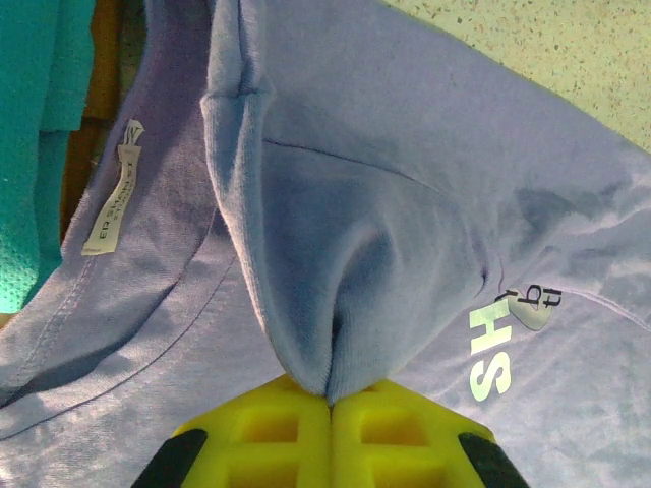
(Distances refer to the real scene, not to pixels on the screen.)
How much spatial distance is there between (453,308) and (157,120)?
5.94 inches

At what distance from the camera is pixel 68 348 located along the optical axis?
144 mm

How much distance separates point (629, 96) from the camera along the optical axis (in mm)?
263

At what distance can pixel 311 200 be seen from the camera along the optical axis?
136 mm

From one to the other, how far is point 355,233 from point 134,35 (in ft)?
0.347

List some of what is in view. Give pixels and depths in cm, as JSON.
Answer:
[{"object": "narrow sewn neck label", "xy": [116, 203], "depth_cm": 14.0}]

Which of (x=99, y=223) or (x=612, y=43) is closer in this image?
(x=99, y=223)

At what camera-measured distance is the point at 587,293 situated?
0.862 ft

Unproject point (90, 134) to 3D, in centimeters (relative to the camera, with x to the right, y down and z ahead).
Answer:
(-7.6, -3.5, 12.7)

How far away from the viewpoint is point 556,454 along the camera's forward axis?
0.928 feet

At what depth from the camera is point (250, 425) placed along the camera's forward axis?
70 millimetres

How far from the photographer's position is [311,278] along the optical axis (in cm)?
9.8

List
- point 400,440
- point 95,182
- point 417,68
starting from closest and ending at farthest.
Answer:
1. point 400,440
2. point 95,182
3. point 417,68

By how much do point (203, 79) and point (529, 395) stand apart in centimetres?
26.9

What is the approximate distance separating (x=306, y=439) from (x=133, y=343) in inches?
4.59

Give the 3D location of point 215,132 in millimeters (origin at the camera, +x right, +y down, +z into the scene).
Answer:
(-32, -32, 114)

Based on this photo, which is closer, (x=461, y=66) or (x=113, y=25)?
(x=113, y=25)

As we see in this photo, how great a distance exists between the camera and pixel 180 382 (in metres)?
0.163
